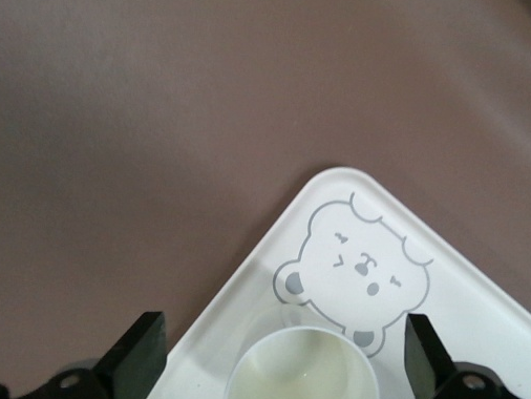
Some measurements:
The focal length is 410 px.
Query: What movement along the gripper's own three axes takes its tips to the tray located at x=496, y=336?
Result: Right by 5.9 in; down by 2.5 in; forward by 5.2 in
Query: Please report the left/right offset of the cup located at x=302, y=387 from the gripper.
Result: Right by 0.2 in
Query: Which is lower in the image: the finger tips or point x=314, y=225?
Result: The finger tips
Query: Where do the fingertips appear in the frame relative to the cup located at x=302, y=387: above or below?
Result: Above
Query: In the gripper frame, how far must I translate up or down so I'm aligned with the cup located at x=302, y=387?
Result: Down by 3.3 in
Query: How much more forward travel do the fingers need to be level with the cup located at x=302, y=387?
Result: About 3.8 in
